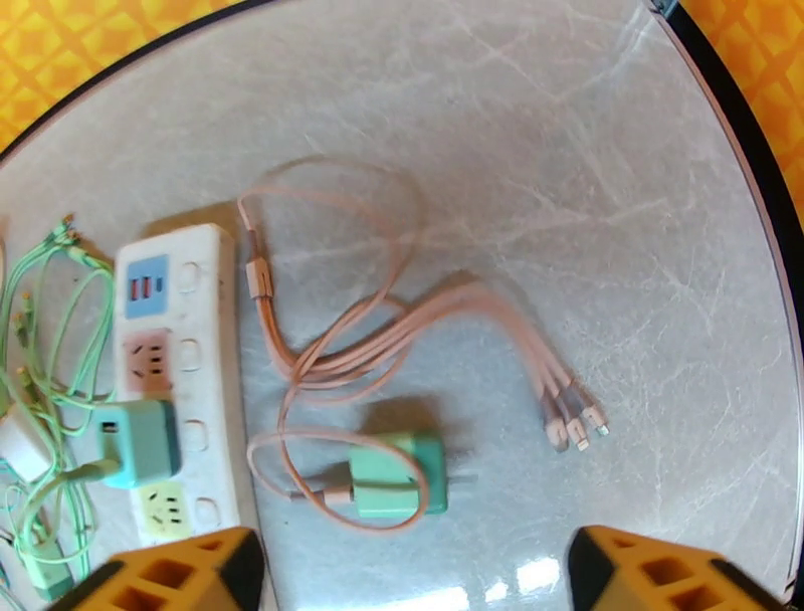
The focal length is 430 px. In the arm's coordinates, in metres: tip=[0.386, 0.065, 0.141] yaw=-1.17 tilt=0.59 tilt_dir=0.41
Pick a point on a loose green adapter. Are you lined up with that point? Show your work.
Loose green adapter: at (397, 475)
Spot straight below the gripper: (423, 458)
Offset right in the image ≈ -0.012 m
Offset up in the image ≈ -0.008 m
Image right, in the arm's axes = (cos(yaw), sin(yaw)) = (cos(-1.17), sin(-1.17)) = (0.390, -0.921)
Image up, in the arm's axes = (-sin(yaw), cos(yaw)) = (0.921, 0.390)
Move = offset right · image right + offset up · image up = -0.012 · (0.390, -0.921) + (-0.008) · (0.921, 0.390) = (-0.012, 0.008) m
Target = tip + move = (0.386, 0.065) + (-0.012, 0.008) = (0.374, 0.073) m
Length of the move = √((-0.012)² + 0.008²) = 0.014 m
Lined up (within 0.02 m)? 0.014 < 0.02, so yes
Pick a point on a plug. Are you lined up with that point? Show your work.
Plug: at (142, 442)
Spot straight below the gripper: (423, 458)
Offset right in the image ≈ -0.130 m
Offset up in the image ≈ 0.006 m
Image right, in the arm's axes = (cos(yaw), sin(yaw)) = (cos(-1.17), sin(-1.17)) = (0.390, -0.921)
Image up, in the arm's axes = (-sin(yaw), cos(yaw)) = (0.921, 0.390)
Move = offset right · image right + offset up · image up = -0.130 · (0.390, -0.921) + 0.006 · (0.921, 0.390) = (-0.045, 0.122) m
Target = tip + move = (0.386, 0.065) + (-0.045, 0.122) = (0.341, 0.187) m
Length of the move = √((-0.045)² + 0.122²) = 0.130 m
Lined up (within 0.02 m)? 0.130 ≥ 0.02, so no
